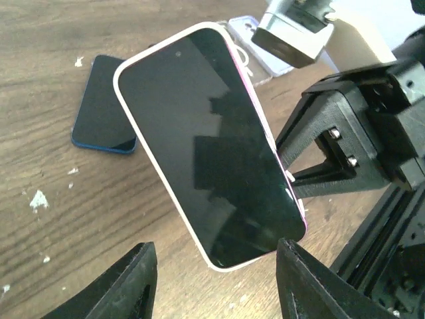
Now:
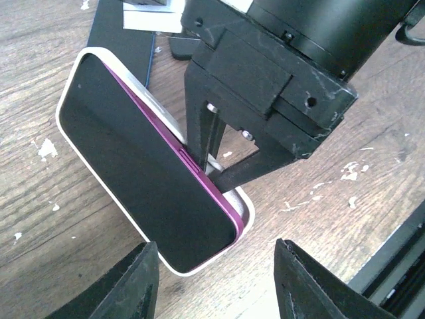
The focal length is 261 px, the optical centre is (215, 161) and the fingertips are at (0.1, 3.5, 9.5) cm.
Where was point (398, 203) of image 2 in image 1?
[324, 254]
